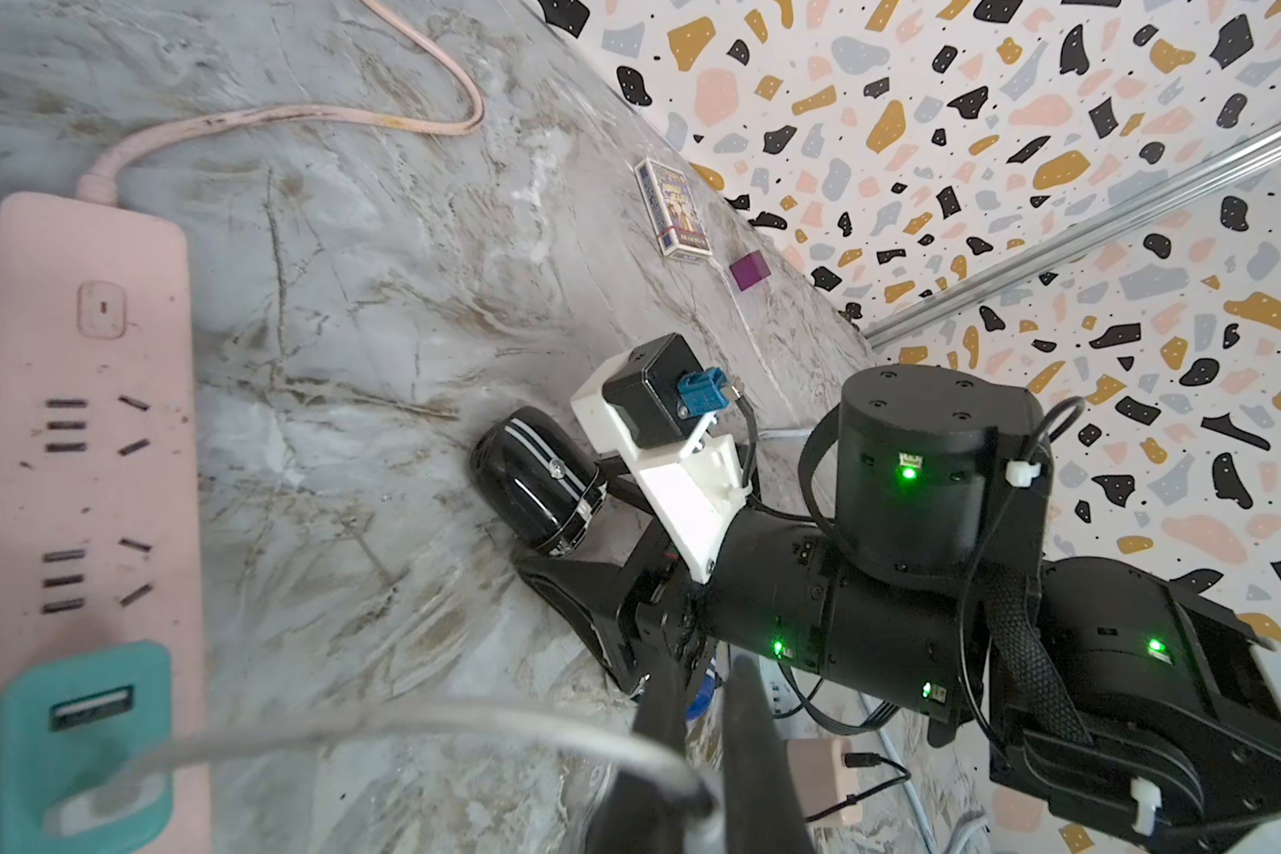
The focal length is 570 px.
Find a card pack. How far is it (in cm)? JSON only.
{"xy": [674, 212], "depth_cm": 52.0}
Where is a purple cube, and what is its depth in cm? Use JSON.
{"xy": [749, 269], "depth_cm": 60.7}
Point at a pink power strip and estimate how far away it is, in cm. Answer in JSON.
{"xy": [85, 451], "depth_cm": 16.6}
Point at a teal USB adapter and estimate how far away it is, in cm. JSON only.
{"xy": [80, 735], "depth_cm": 14.0}
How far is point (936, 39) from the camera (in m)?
0.58
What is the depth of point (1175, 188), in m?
0.75
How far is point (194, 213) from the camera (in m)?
0.23
